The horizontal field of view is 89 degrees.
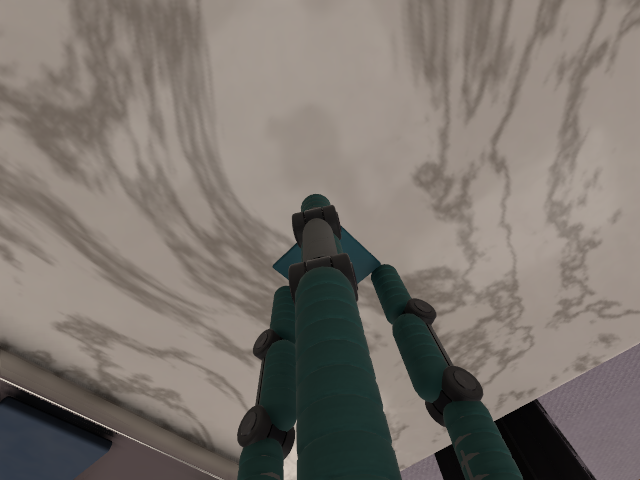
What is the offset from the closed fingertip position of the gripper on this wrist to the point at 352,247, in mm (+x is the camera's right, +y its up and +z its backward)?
(12, 14, -6)

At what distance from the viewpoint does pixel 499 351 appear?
15.30 inches

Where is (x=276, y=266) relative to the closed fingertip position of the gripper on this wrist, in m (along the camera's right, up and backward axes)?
(-0.031, 0.003, -0.008)

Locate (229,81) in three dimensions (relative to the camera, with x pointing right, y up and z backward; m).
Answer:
(-0.067, 0.117, -0.240)

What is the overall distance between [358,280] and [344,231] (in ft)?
0.111

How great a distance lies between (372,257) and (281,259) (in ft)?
0.170

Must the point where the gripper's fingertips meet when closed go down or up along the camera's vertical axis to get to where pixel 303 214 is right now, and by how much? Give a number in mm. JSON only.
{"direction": "up", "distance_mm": 28}

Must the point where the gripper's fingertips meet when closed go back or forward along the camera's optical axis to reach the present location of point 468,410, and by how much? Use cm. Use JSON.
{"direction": "back", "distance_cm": 6.5}

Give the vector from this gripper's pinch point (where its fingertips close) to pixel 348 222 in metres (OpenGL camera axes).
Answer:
(0.020, 0.034, -0.123)

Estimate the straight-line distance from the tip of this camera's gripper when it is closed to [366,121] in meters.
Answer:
0.144

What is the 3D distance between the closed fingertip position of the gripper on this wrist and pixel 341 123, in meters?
0.139

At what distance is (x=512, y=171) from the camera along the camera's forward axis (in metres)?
0.285

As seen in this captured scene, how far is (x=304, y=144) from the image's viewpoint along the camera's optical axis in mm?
264

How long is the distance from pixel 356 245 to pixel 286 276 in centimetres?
4.4

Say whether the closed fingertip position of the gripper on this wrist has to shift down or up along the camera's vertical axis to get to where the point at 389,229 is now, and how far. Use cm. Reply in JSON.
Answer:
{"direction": "up", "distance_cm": 2.8}

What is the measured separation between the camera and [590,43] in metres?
0.243

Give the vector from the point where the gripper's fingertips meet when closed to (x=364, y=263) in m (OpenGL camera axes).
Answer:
(0.020, 0.005, -0.011)

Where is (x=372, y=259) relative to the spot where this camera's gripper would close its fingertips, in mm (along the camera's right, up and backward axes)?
(24, 7, -10)

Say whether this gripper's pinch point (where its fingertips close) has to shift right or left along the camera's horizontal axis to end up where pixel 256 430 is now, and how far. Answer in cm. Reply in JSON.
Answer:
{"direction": "left", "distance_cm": 2.9}

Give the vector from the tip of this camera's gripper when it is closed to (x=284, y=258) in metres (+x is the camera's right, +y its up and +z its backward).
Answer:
(-0.026, 0.008, -0.006)
